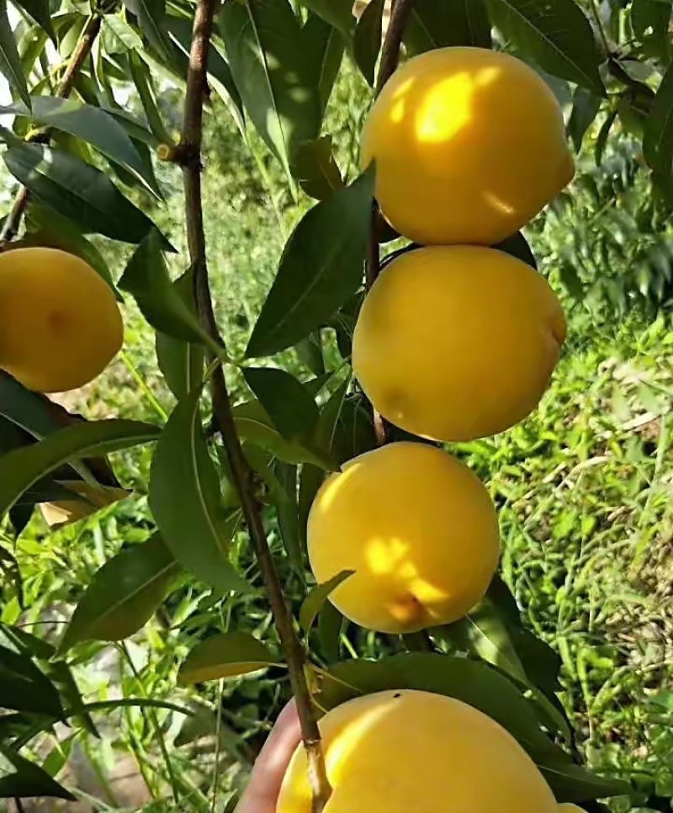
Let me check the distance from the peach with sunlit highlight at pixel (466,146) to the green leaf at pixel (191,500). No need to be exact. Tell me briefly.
I'd say 7 inches.
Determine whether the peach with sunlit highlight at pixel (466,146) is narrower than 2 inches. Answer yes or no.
no
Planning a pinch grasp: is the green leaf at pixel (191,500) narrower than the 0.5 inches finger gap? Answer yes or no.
no
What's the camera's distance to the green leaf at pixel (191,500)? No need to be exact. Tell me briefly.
The depth is 23 inches.
